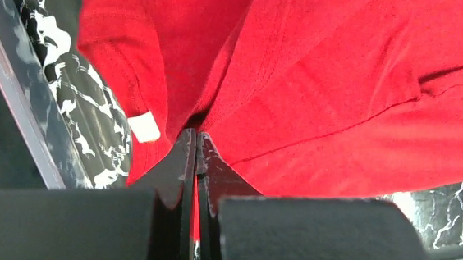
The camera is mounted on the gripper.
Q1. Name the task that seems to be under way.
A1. Handling or folding a red garment

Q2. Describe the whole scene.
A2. A bright red piece of clothing lies crumpled across a dark surface with a white marbled pattern. A small white tag shows near its left side, and the dark jaws of a gripper reach in from the bottom edge. A greyish strip runs along the left side of the view.

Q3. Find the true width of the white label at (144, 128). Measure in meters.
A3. Roughly 0.022 m.

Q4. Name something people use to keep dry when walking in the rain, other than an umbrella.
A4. A raincoat

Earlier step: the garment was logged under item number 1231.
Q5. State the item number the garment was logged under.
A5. 1231

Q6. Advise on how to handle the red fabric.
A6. Pinch it gently by an edge or seam and lift slowly so it doesn't bunch up.

